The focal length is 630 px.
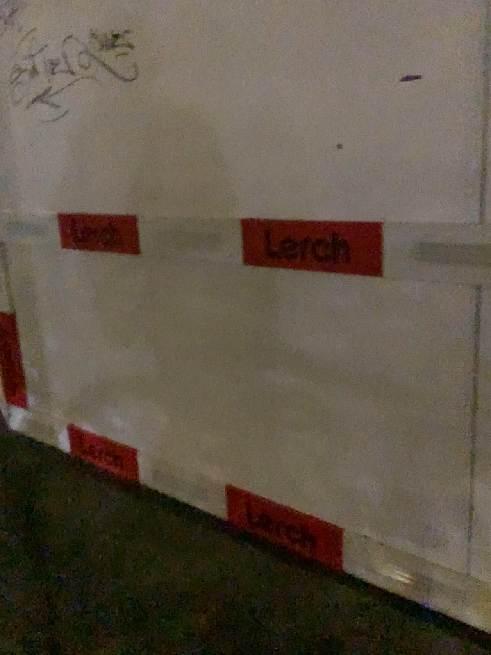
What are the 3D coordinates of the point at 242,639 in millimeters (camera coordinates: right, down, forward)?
(-8, 881, 1791)

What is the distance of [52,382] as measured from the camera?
303cm

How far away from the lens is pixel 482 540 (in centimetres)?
172

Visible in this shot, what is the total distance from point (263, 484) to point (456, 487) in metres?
0.73

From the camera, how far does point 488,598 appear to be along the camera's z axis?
1744 millimetres

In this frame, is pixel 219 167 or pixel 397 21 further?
pixel 219 167

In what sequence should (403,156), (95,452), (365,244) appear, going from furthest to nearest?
(95,452), (365,244), (403,156)

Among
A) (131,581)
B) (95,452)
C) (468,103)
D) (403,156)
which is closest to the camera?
(468,103)

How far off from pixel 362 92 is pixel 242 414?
1147mm

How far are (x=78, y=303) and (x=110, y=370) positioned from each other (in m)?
0.32

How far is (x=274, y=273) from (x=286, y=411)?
1.52ft

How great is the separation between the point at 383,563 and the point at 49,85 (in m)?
2.14

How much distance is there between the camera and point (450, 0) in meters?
1.43

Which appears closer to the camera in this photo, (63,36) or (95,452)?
(63,36)

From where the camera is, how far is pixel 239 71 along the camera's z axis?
1.86 m

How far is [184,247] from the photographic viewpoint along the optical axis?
86.4 inches

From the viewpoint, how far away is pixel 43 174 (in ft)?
8.70

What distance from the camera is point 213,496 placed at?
2.40m

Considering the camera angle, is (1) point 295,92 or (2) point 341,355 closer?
(1) point 295,92

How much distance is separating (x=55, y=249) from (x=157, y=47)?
102cm

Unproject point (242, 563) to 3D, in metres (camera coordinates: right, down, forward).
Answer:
(-0.01, 0.80, 2.14)

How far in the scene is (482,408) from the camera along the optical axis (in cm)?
164

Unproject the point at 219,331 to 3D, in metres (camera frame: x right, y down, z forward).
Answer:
(-0.09, 0.02, 2.20)
